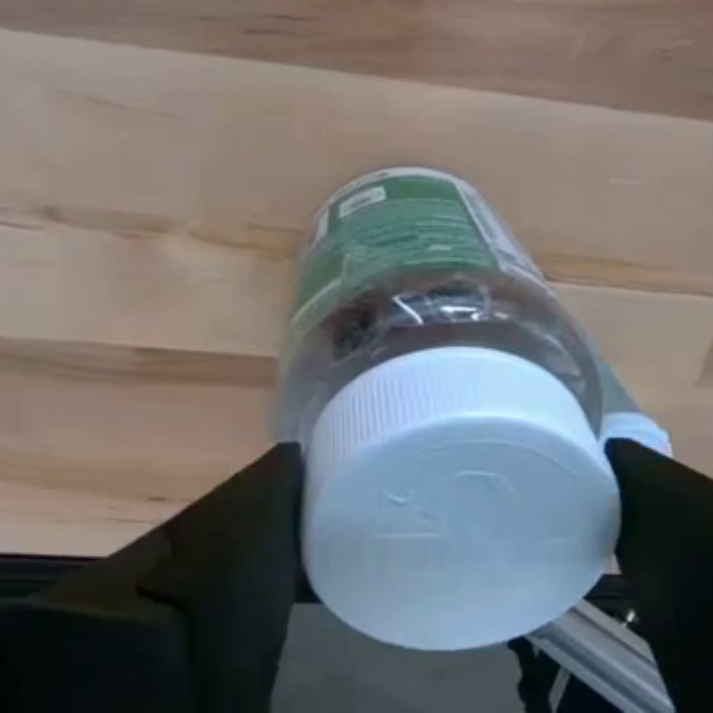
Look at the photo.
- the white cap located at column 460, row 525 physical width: 44 millimeters
